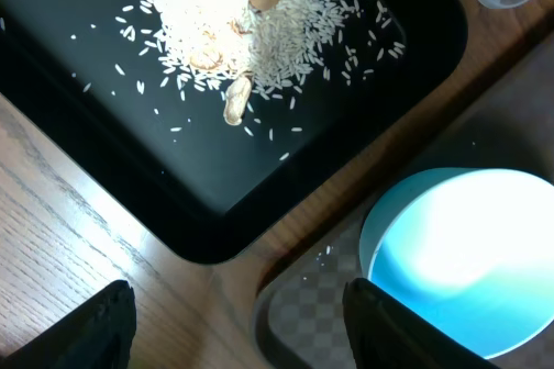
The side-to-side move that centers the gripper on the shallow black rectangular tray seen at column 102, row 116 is 78 mm to the left.
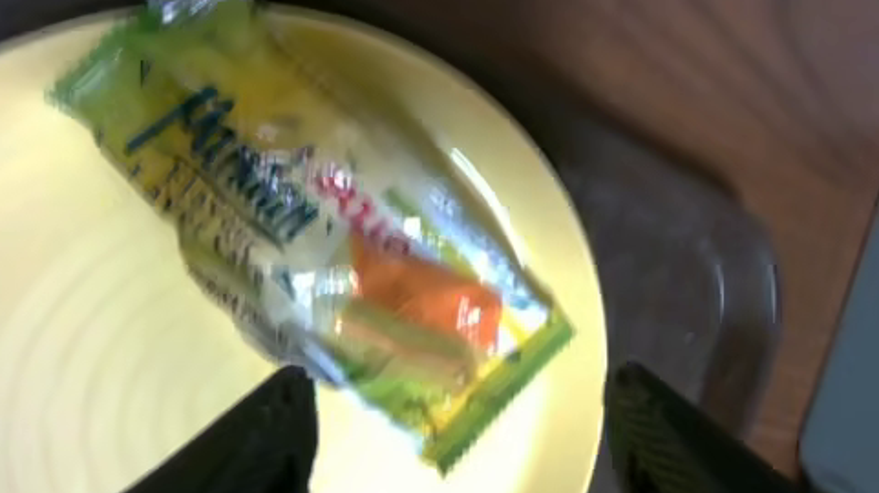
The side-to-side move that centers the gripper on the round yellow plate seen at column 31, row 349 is 91 mm to the left.
